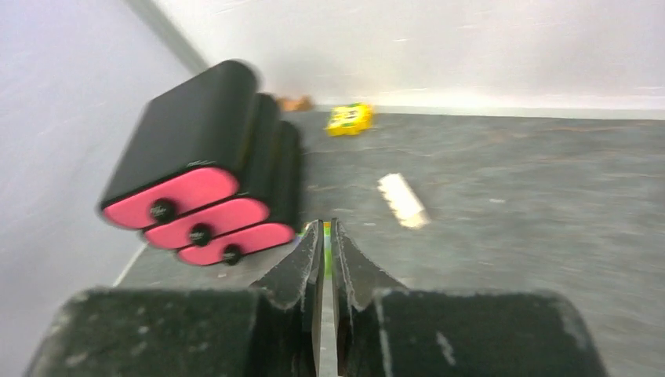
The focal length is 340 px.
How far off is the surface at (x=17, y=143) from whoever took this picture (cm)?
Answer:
I'd estimate 52.4 cm.
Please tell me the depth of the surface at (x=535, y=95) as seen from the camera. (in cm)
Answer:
Looks like 40.7 cm.
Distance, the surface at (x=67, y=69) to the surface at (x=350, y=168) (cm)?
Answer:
My estimate is 49.5 cm.
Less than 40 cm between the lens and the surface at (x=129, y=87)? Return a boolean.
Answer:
false
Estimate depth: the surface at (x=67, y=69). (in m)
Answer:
Maybe 0.555 m.
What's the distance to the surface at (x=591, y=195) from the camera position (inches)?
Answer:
It's roughly 12.9 in from the lens.
